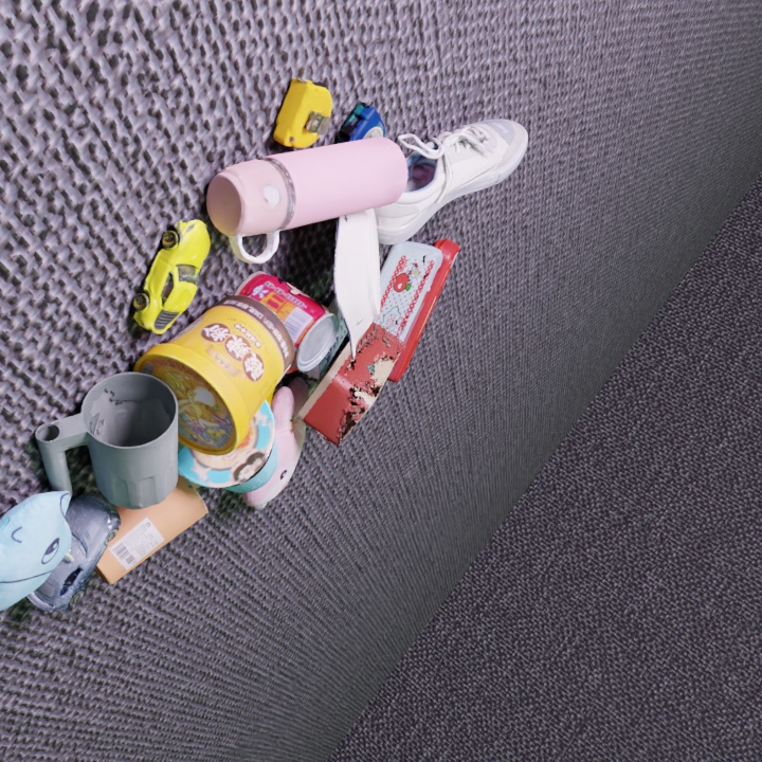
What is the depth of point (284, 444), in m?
1.14
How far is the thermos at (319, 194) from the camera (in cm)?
86.8
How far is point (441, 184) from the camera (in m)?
1.03
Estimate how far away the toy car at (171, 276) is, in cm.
83.1
